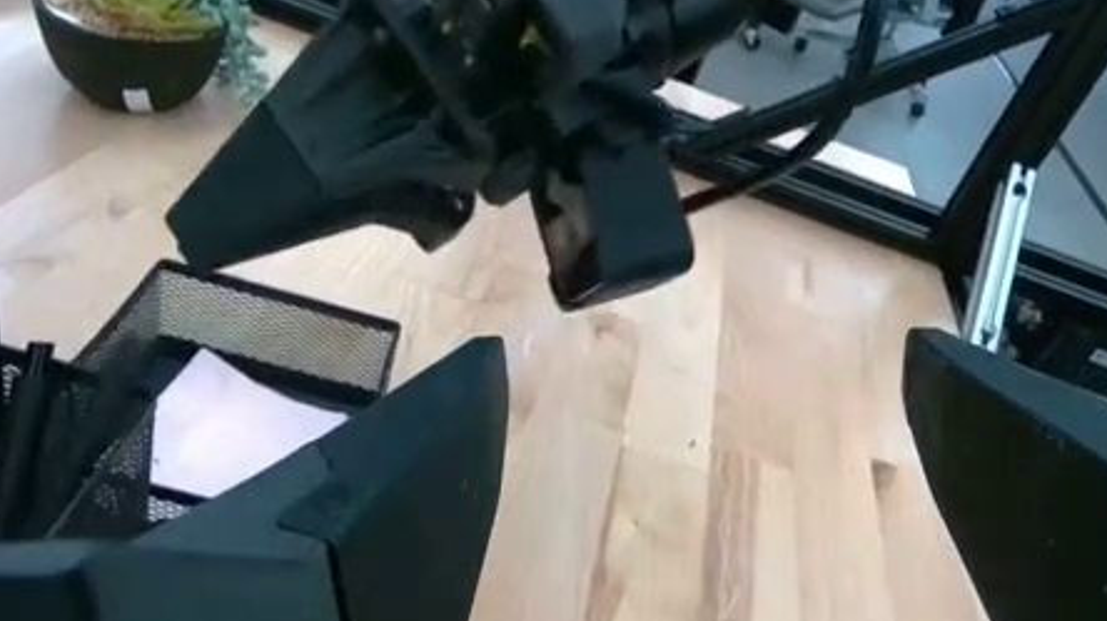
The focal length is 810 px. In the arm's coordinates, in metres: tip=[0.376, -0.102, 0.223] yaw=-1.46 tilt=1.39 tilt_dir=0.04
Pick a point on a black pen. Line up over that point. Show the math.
Black pen: at (33, 385)
Going straight down, the gripper lands: below the picture
Error right in the picture ≈ -0.130 m
Error up in the picture ≈ 0.073 m
Picture right, in the arm's axes = (cos(yaw), sin(yaw)) = (cos(-1.46), sin(-1.46)) = (0.111, -0.994)
Picture up, in the arm's axes = (-sin(yaw), cos(yaw)) = (0.994, 0.111)
Move = error right × picture right + error up × picture up = -0.130 × (0.111, -0.994) + 0.073 × (0.994, 0.111) = (0.058, 0.137) m
Target = tip + move = (0.376, -0.102) + (0.058, 0.137) = (0.434, 0.035) m
Length of the move = √(0.058² + 0.137²) = 0.149 m
Lined up to begin with (within 0.02 m)? 0.149 ≥ 0.02, so no
